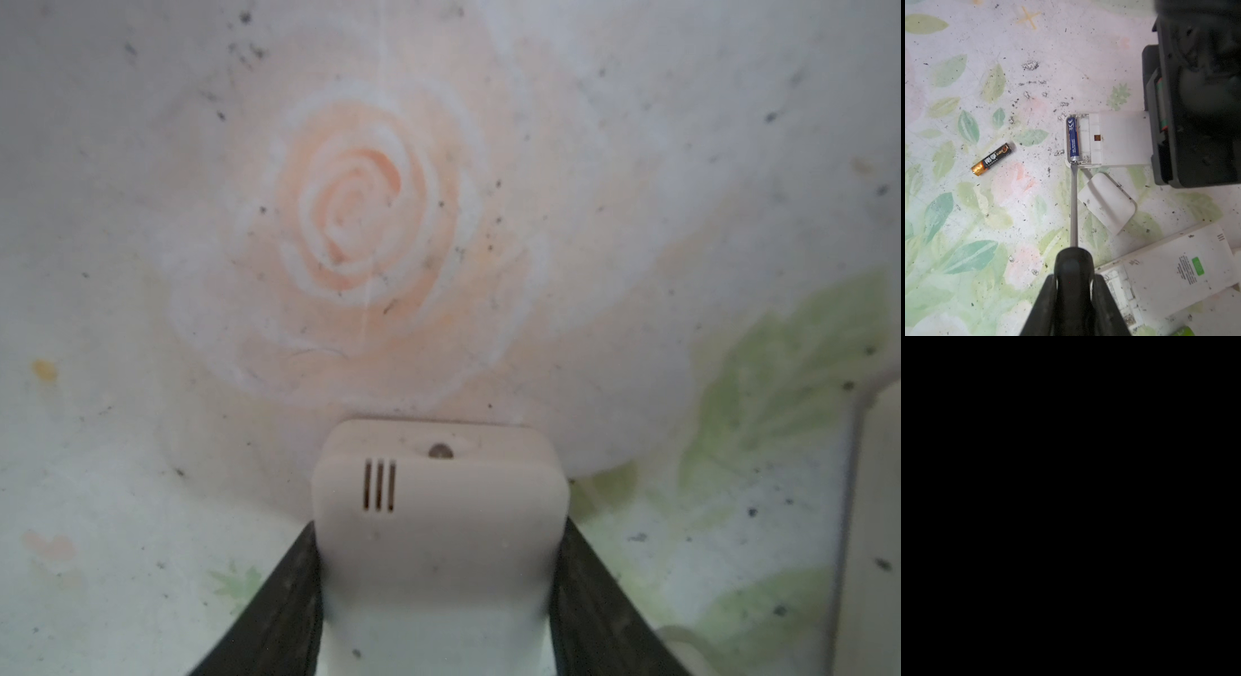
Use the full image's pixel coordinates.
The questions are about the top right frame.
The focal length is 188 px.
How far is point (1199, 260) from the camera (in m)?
0.175
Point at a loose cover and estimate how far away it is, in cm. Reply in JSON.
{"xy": [1107, 200], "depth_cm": 18.8}
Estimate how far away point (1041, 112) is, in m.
0.207
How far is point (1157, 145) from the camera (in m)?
0.121
